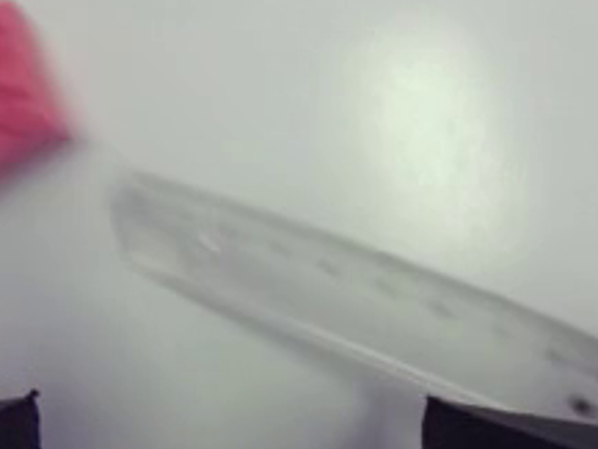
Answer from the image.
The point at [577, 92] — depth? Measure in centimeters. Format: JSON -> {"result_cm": 14.3}
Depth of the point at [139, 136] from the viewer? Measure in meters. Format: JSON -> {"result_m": 0.132}
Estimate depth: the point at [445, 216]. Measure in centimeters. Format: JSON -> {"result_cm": 13.8}
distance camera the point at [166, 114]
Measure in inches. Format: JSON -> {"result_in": 5.2}
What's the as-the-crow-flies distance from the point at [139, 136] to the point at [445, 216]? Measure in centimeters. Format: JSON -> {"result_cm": 7.0}
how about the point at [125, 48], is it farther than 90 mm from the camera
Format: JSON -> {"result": true}
